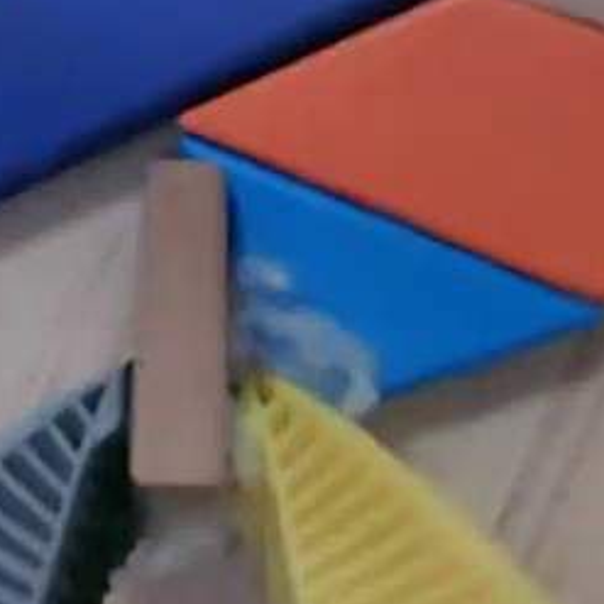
### Let me know the depth of the wooden slat. Report lengths in m.
~0.111 m.

### What is the longest measurement of the wooden slat (m)?
~0.034 m.

